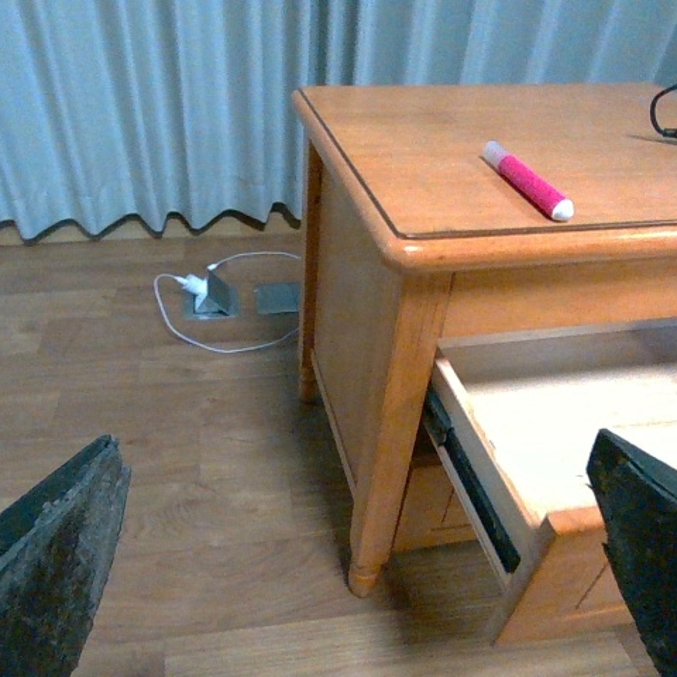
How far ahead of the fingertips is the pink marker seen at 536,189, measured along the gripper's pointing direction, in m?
0.315 m
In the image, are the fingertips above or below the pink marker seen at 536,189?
Below
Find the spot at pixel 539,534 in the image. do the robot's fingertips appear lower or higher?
Higher
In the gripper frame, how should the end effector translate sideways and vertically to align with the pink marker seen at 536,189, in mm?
Right by 160 mm, down by 31 mm
